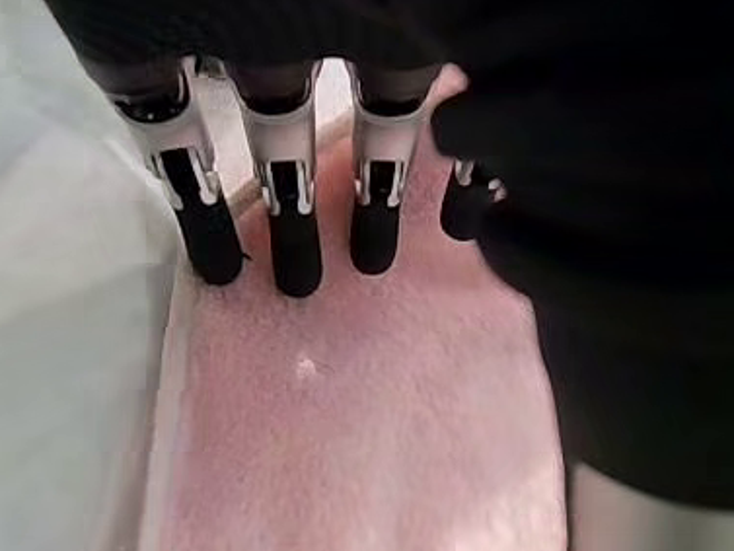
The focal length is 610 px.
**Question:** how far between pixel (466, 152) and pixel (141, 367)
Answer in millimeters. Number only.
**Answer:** 145

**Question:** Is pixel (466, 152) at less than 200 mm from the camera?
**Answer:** Yes

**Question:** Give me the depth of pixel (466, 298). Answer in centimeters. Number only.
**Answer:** 21

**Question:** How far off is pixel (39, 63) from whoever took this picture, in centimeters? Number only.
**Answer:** 16

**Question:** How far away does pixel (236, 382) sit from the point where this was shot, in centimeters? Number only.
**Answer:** 19

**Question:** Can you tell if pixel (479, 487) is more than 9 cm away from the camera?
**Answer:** Yes

